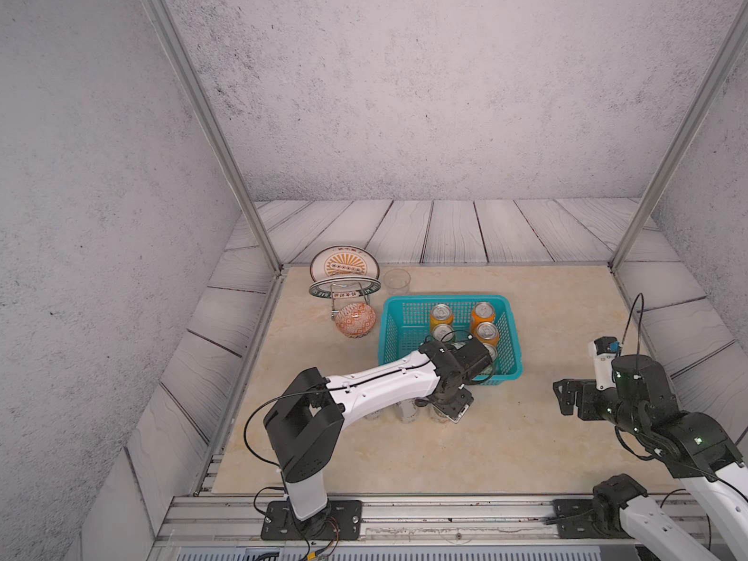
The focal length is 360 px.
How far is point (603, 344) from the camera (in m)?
0.632
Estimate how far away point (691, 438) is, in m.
0.460
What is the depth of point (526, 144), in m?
0.947
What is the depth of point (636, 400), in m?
0.527
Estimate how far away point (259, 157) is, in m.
0.973
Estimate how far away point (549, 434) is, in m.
0.864
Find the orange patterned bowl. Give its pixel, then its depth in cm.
(355, 320), 107.7 cm
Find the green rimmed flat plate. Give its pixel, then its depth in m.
(341, 287), 1.007 m
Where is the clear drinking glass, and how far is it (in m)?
(397, 280), 1.135 m
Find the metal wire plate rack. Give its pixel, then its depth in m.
(331, 291), 1.027 m
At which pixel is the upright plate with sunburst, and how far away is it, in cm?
(337, 260), 103.1 cm
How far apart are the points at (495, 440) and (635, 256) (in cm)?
77.3
